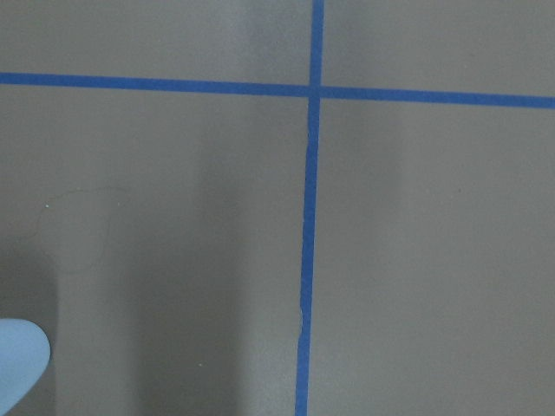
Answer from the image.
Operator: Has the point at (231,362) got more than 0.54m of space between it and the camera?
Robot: no
